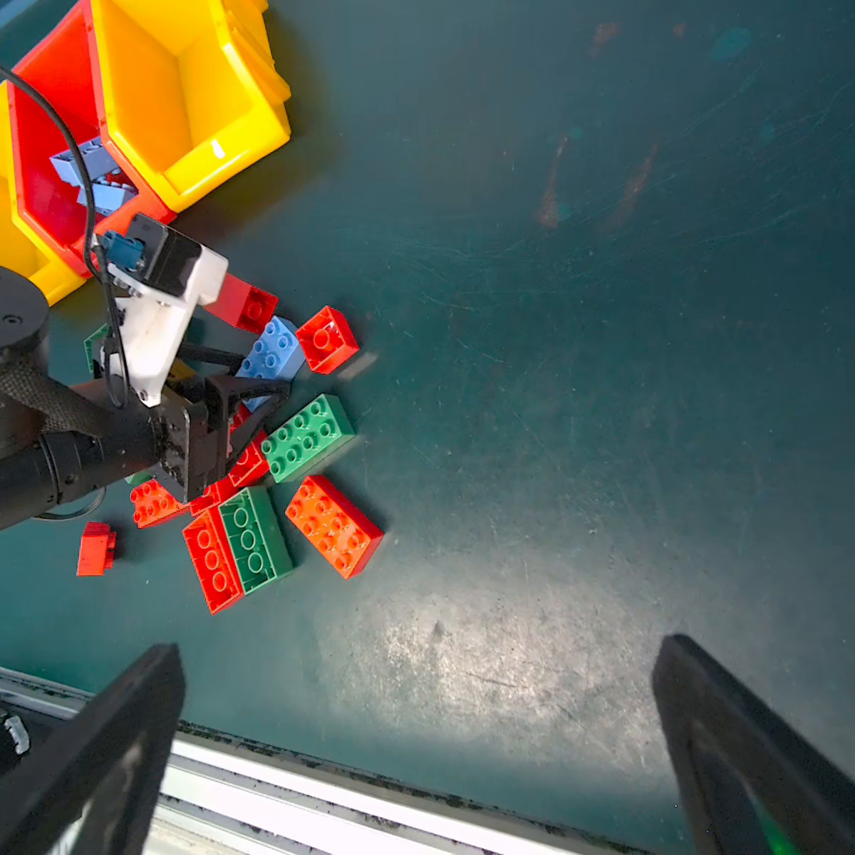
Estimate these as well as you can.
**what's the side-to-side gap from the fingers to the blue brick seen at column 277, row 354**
3.3 in to the left

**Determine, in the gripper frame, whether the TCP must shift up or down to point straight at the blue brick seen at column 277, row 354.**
Down

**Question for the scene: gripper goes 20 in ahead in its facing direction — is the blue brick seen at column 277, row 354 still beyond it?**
No

